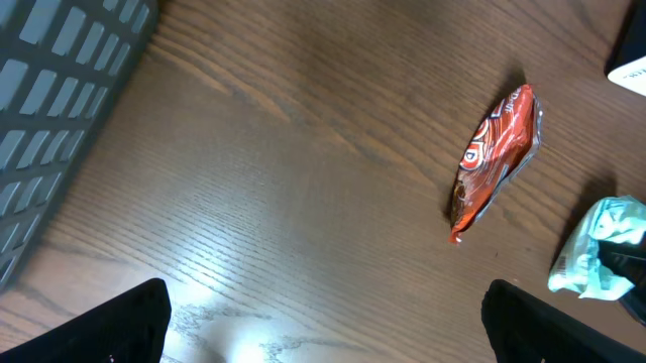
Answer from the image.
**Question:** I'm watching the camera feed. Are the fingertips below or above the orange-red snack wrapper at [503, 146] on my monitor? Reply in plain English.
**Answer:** In the picture, the fingertips are below the orange-red snack wrapper at [503, 146].

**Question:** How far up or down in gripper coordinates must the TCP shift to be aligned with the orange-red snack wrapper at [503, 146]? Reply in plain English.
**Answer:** It's 35 mm down.

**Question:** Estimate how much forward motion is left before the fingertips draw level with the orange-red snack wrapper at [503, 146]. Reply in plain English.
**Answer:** Close to 227 mm.

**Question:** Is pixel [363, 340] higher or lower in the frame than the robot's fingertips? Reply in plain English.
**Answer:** Pixel [363, 340] is lower in the frame.

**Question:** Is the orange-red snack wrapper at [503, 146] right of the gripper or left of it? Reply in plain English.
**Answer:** The orange-red snack wrapper at [503, 146]? right.

